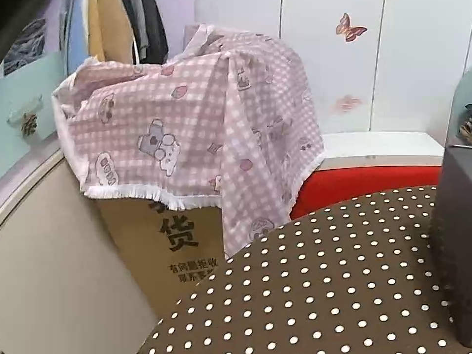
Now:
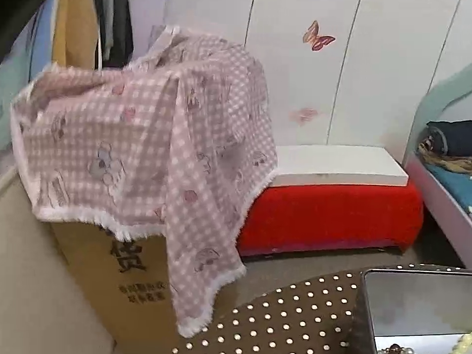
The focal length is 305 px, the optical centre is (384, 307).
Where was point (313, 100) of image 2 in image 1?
[352, 89]
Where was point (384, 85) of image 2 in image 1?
[420, 71]
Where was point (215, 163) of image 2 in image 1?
[267, 139]
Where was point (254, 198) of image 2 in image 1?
[304, 180]
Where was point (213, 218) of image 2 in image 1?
[269, 187]
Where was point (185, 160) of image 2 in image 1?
[240, 129]
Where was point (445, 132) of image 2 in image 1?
out of view
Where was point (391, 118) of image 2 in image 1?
[430, 103]
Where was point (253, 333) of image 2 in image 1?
[332, 228]
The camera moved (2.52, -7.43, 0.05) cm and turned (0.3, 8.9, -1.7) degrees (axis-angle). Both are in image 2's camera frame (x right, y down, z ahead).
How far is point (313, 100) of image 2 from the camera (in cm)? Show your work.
In image 1: (352, 89)
Lens distortion: too large to triangulate
Depth ≈ 102.3 cm
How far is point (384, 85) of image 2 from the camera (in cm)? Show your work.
In image 1: (420, 71)
Lens distortion: too large to triangulate
Depth ≈ 105.0 cm
